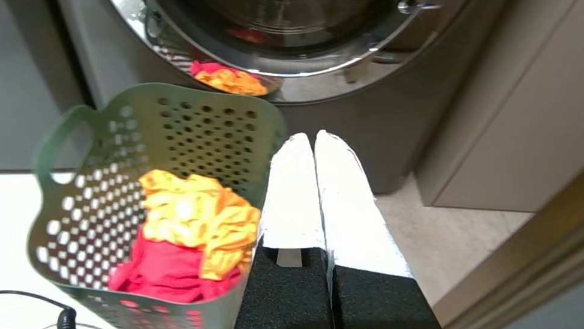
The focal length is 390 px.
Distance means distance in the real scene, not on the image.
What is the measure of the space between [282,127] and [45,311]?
54.5 centimetres

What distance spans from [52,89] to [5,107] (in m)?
0.107

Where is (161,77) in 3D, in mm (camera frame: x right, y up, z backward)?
(-222, 147, -645)

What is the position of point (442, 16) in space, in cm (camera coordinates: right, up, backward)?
(21.8, 21.5, -56.5)

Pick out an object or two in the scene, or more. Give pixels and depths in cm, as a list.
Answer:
- basket [94, 207]: 60.6 cm

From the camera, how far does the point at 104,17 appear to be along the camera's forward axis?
0.565 metres

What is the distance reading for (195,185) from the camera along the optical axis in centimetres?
79.1

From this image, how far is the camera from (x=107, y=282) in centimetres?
65.6

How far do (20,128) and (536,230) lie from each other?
88.8cm

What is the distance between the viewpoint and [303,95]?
2.160 ft

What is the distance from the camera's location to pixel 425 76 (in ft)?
2.161

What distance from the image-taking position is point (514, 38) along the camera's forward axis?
63.0cm

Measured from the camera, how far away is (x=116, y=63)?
0.633 m

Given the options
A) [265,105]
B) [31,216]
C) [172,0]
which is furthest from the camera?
[31,216]

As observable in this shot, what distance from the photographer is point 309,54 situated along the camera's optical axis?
61.6 cm

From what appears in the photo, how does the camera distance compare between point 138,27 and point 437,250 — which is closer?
point 138,27

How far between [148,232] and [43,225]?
0.198 metres

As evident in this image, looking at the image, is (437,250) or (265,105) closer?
(265,105)
